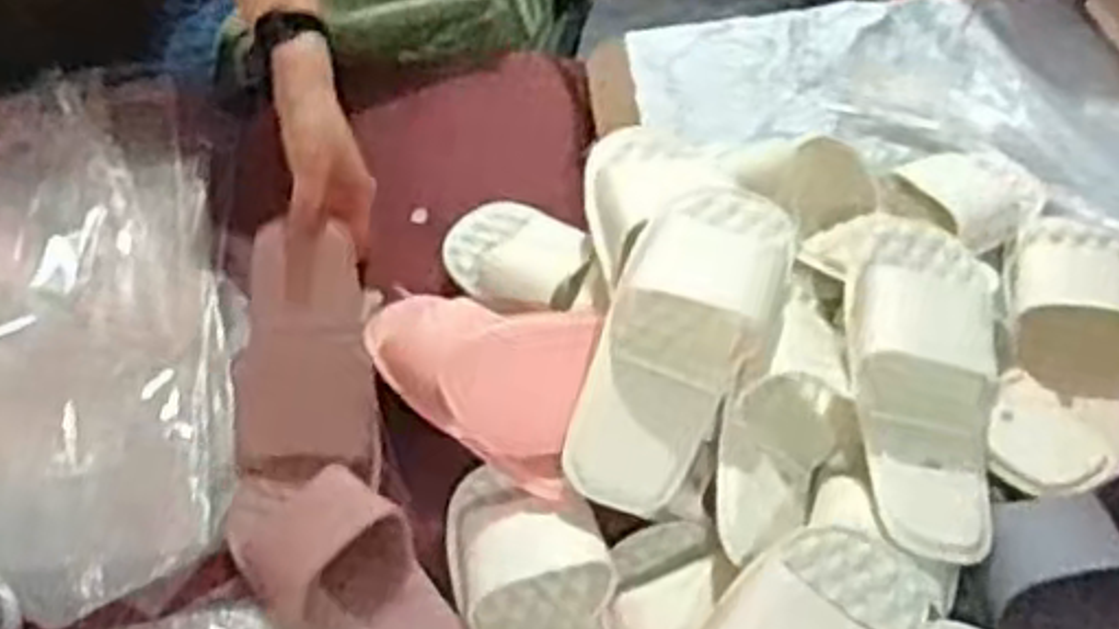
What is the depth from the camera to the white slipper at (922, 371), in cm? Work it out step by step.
Opposite edges: (924, 222), (924, 564)
Real size across the line of sight ~ 22.8 cm
Size in pixels = 564 - 222 = 342 px
Focal length ~ 1310 px
Distance from the camera = focal length * real size / size in pixels = 1310 * 22.8 / 342 = 87.3 cm
